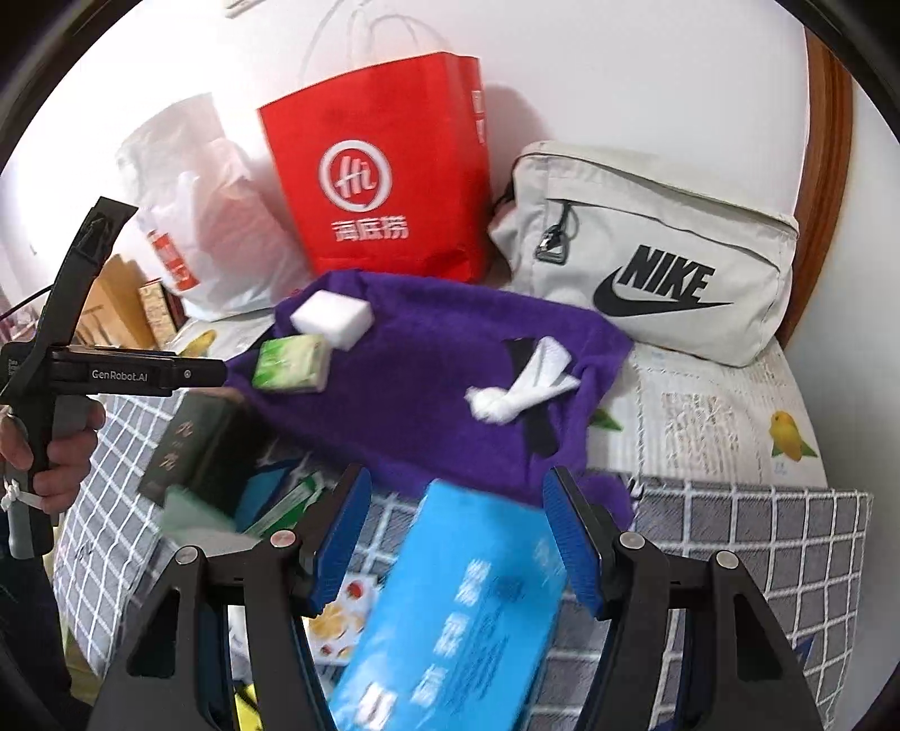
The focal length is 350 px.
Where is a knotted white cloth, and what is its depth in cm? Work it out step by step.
Location: (523, 387)
Edges: (470, 408), (570, 357)
Apparent size = sqrt((570 - 470)**2 + (408 - 357)**2) = 112 px
Real size ~ 9.2 cm
Depth = focal length * real size / apparent size = 350 * 9.2 / 112 = 28.7 cm
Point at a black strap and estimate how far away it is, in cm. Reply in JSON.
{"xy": [535, 416], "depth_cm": 26.7}
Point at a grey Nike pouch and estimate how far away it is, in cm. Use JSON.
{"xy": [658, 253], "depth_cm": 25.8}
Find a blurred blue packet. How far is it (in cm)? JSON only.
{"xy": [455, 612], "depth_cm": 13.6}
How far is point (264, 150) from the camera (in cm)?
38.6
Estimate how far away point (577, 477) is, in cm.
20.3
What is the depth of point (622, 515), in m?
0.20
